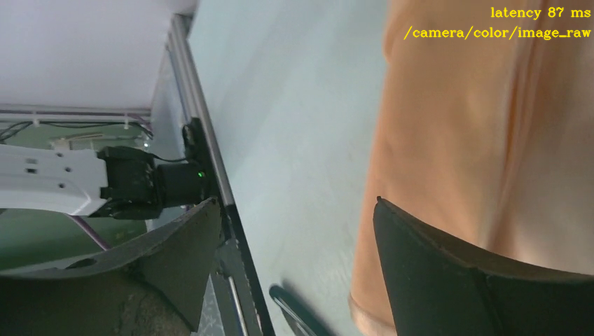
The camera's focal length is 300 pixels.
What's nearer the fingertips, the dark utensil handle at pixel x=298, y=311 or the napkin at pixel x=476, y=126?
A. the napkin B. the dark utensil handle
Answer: A.
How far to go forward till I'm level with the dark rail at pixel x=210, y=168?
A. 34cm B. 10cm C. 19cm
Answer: C.
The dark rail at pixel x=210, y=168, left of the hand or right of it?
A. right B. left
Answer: B.
